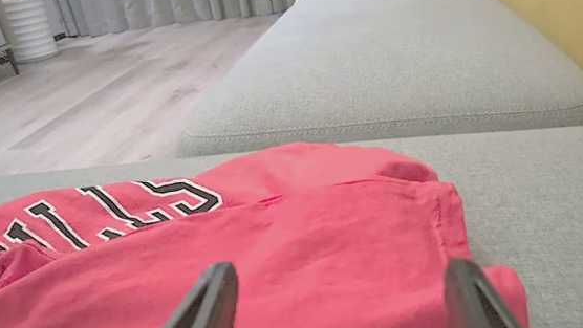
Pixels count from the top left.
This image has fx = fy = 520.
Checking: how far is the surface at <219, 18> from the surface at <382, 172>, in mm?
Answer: roughly 3738 mm
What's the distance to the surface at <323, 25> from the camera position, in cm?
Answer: roughly 97.4 cm
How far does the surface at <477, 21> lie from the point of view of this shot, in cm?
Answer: roughly 86.9 cm
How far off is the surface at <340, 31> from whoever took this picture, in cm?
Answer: roughly 89.0 cm
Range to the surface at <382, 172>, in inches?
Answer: roughly 11.3 in
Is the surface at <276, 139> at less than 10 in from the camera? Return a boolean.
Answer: false
